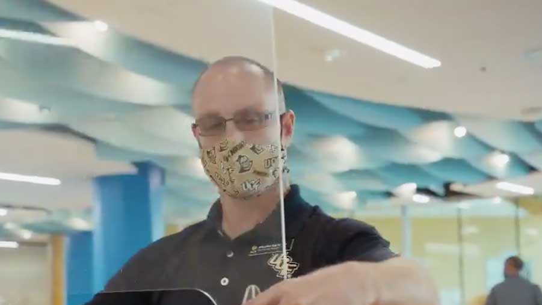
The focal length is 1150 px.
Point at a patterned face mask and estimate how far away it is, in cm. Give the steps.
Position in the image: (243, 166)
Edges: (202, 165), (286, 168)
Apparent size = √((286 - 202)² + (168 - 165)²) = 84 px
Physical size ≈ 12.8 cm
Depth = focal length × physical size / apparent size = 1150 × 12.8 / 84 = 175.2 cm
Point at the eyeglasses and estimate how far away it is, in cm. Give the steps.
Position in the image: (239, 120)
Edges: (194, 126), (283, 114)
Apparent size = √((283 - 194)² + (126 - 114)²) = 90 px
Physical size ≈ 13.6 cm
Depth = focal length × physical size / apparent size = 1150 × 13.6 / 90 = 173.8 cm
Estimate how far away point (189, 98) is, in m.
1.805
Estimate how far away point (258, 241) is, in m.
1.699
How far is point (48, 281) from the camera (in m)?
2.045
